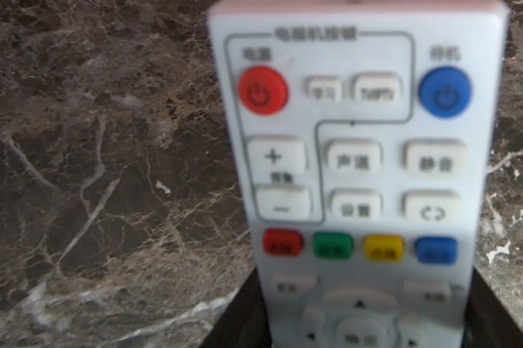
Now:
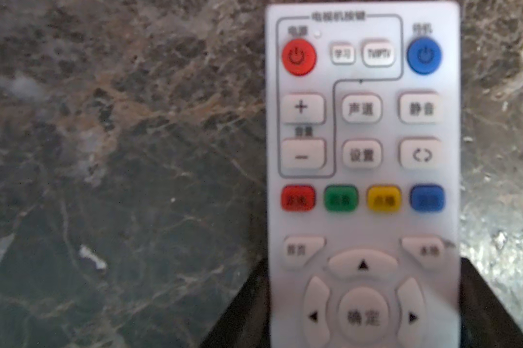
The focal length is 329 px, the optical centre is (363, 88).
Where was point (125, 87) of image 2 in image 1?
[183, 97]
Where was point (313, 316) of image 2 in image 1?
moved
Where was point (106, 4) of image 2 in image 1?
[174, 58]
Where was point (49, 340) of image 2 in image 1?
[136, 237]
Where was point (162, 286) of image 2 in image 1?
[201, 199]
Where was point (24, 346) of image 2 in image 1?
[122, 242]
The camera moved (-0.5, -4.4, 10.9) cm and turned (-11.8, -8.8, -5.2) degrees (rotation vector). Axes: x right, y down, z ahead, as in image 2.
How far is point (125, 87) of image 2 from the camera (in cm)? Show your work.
Same point in image 1: (183, 97)
Lens distortion: small
Corrected for the turn = (183, 97) rotated by (11.8, 8.8, 5.2) degrees = (244, 17)
Parallax in x = 244 - 125 = 119 px
Pixels from centre = 244 - 363 = -119 px
Depth = (focal length * move right - pixels from centre * move ahead) / parallax = (329 * (-0.5) - (-119) * 10.9) / 119 = (-164.5 - (-1297.1)) / 119 = 1132.6 / 119 = 9.5 cm
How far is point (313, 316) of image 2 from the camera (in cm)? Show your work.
Same point in image 1: it moved, so can't triangulate
Depth by eye ~ 7.9 cm
